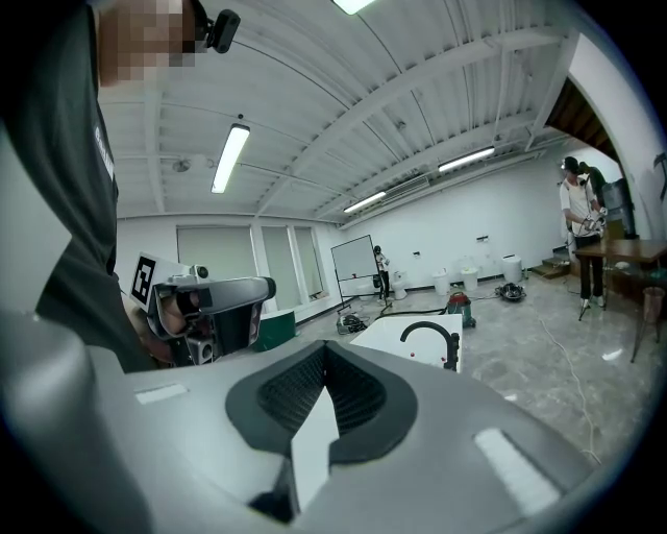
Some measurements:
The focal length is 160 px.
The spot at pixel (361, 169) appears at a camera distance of 2.89 m.
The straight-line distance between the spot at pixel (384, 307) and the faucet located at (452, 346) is 3.40 m.
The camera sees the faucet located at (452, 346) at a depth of 0.46 m.
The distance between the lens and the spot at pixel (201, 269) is 0.19 m.
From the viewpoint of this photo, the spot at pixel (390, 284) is 4.63 m away.
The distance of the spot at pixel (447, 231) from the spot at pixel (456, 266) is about 0.99 m.
